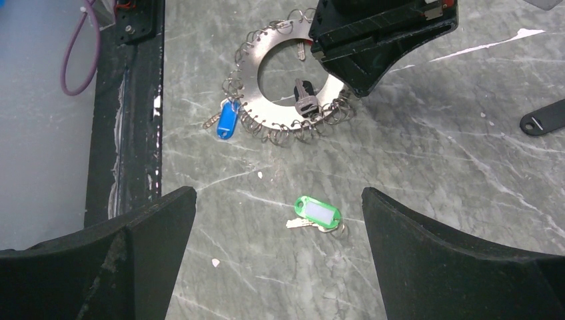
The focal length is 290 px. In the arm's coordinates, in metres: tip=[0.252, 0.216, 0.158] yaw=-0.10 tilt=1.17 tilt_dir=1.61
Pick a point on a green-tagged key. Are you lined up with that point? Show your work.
Green-tagged key: at (322, 213)
Spot straight below the gripper: (327, 217)
Error right in the picture ≈ -0.004 m
Error up in the picture ≈ 0.004 m
Picture right, in the arm's axes = (cos(yaw), sin(yaw)) = (cos(-0.10), sin(-0.10)) = (0.995, -0.100)
Picture up, in the arm's axes = (-sin(yaw), cos(yaw)) = (0.100, 0.995)
Move = error right × picture right + error up × picture up = -0.004 × (0.995, -0.100) + 0.004 × (0.100, 0.995) = (-0.004, 0.004) m
Target = tip + move = (0.252, 0.216) + (-0.004, 0.004) = (0.248, 0.220) m
Length of the move = √((-0.004)² + 0.004²) = 0.006 m
Lined up (within 0.02 m)? 0.006 < 0.02, so yes
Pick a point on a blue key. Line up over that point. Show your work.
Blue key: at (230, 108)
Spot straight below the gripper: (327, 217)
Error right in the picture ≈ -0.114 m
Error up in the picture ≈ 0.132 m
Picture right, in the arm's axes = (cos(yaw), sin(yaw)) = (cos(-0.10), sin(-0.10)) = (0.995, -0.100)
Picture up, in the arm's axes = (-sin(yaw), cos(yaw)) = (0.100, 0.995)
Move = error right × picture right + error up × picture up = -0.114 × (0.995, -0.100) + 0.132 × (0.100, 0.995) = (-0.100, 0.143) m
Target = tip + move = (0.252, 0.216) + (-0.100, 0.143) = (0.152, 0.359) m
Length of the move = √((-0.100)² + 0.143²) = 0.174 m
Lined up to begin with (within 0.02 m)? 0.174 ≥ 0.02, so no
